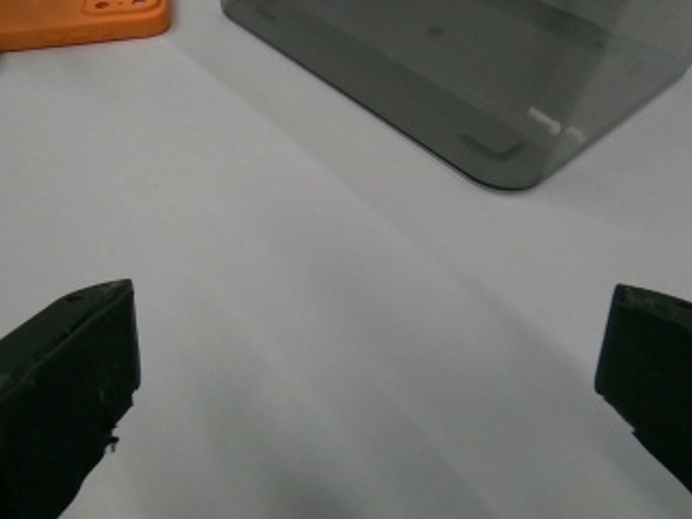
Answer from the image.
dist the spot at pixel (143,236) to the spot at pixel (478,267) (mm):
127
Distance (the spot at pixel (481,280), the spot at pixel (444,76)) (mm):
127
the spot at pixel (496,247) distance from the spot at pixel (418,31) (mm):
160
